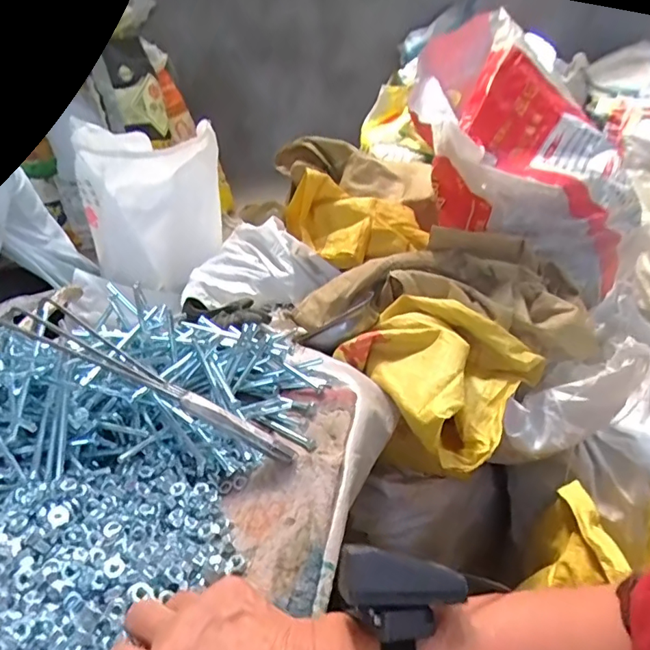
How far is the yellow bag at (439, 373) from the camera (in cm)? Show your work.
Edge pixels: (340, 345), (499, 445)
True span: about 22.9 cm
Apparent span = sqrt((499 - 340)^2 + (445 - 345)^2) = 188 px
Focal length: about 510 px
Distance from the camera = focal length * true span / apparent span = 510 * 22.9 / 188 = 62.1 cm
